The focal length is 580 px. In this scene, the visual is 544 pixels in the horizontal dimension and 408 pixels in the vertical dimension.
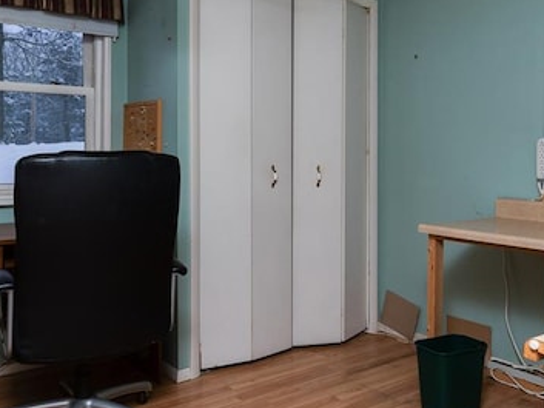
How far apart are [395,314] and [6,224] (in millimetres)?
2310

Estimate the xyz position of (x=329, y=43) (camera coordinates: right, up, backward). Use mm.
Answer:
(330, 932, -3334)

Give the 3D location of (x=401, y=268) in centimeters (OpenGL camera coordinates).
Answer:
(80, -40, -362)

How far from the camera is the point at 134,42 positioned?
3.18m

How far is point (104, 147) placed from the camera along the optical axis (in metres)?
3.21

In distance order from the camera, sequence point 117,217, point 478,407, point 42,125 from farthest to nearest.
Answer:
point 42,125
point 478,407
point 117,217

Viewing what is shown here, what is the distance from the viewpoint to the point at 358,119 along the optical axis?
352 cm

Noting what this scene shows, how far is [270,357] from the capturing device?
3258 mm

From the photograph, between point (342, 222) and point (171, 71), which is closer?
point (171, 71)

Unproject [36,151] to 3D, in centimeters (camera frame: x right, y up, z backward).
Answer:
(-126, 28, -305)

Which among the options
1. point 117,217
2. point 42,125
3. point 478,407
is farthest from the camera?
point 42,125

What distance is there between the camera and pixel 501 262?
122 inches

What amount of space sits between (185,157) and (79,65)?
2.98 ft

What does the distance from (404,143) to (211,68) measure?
1323 millimetres

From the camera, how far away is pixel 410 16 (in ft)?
11.4

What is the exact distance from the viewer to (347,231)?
3493 mm

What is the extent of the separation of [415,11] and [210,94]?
55.6 inches

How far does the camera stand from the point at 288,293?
333cm

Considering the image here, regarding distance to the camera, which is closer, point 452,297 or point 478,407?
point 478,407

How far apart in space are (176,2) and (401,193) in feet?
5.77

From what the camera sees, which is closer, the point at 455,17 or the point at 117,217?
the point at 117,217

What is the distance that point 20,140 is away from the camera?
3.00 meters

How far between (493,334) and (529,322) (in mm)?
225
